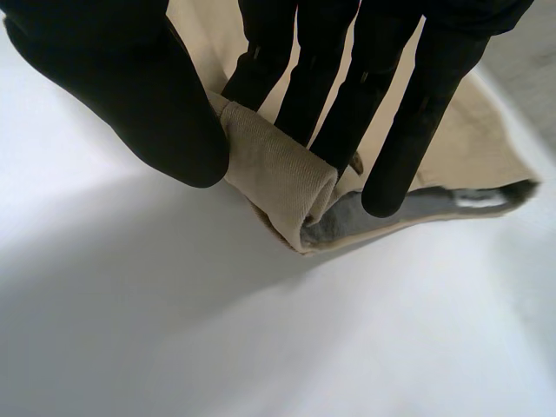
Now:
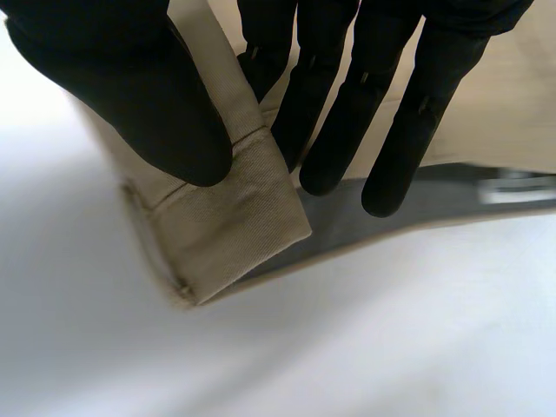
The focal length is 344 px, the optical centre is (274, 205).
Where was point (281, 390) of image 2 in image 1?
out of view
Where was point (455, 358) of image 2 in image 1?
out of view
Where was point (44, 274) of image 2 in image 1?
out of view
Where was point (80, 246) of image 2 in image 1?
out of view
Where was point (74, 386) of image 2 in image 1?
out of view
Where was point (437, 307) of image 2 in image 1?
out of view
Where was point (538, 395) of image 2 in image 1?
out of view
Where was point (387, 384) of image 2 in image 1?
out of view
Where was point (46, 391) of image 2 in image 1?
out of view
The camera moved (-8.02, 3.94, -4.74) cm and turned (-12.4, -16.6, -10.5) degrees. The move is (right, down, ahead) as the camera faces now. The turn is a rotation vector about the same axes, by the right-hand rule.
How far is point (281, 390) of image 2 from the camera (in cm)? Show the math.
Same point in image 1: out of view, so can't triangulate
Depth ≈ 17.9 cm
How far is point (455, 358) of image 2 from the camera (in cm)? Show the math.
Same point in image 1: out of view, so can't triangulate
Depth ≈ 19.1 cm
